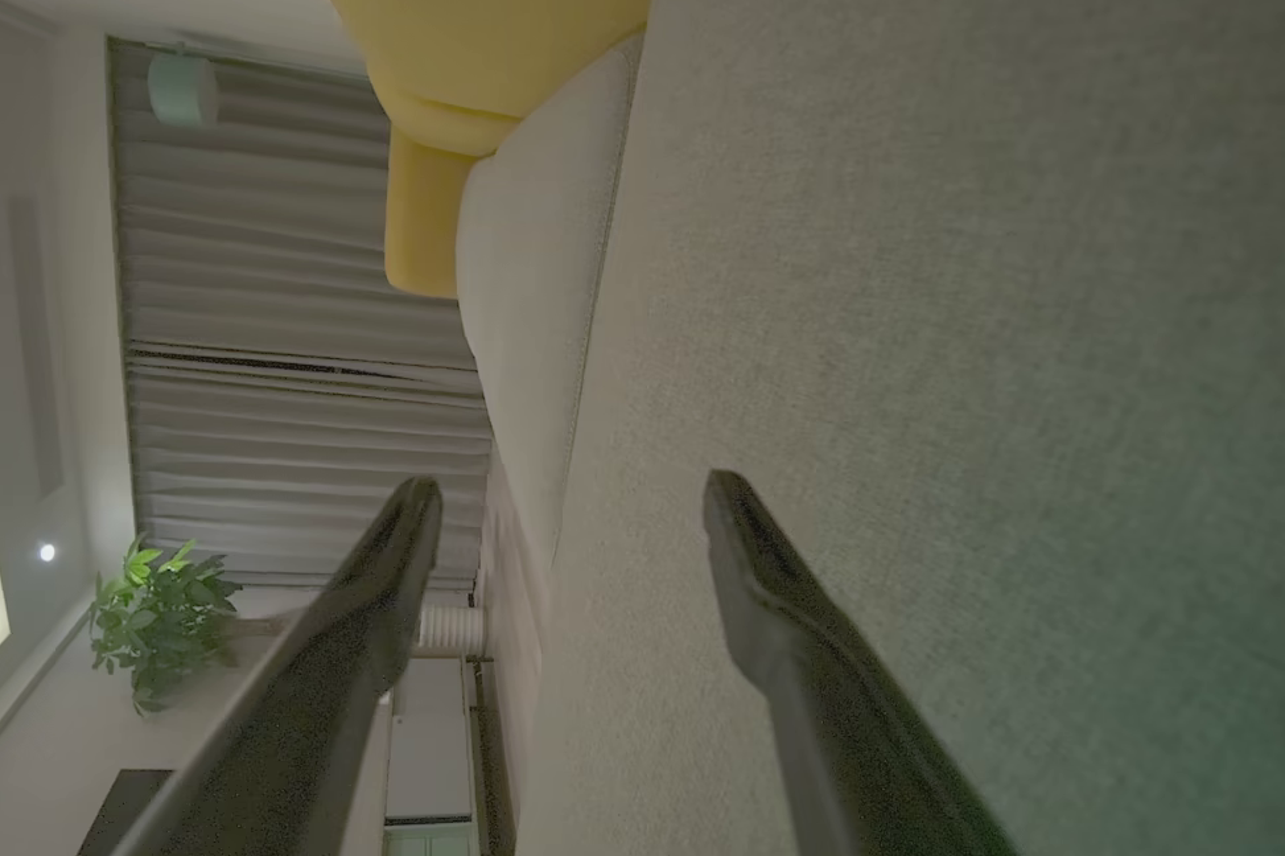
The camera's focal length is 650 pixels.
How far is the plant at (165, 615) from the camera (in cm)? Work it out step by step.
Physical size: about 77.7 cm
Opposite edges: (105, 672), (222, 563)
Apparent size = sqrt((222 - 105)^2 + (672 - 563)^2) = 160 px
Distance = focal length * physical size / apparent size = 650 * 77.7 / 160 = 315.7 cm
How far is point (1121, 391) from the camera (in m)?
0.10
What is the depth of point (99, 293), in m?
3.29
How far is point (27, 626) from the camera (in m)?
3.23
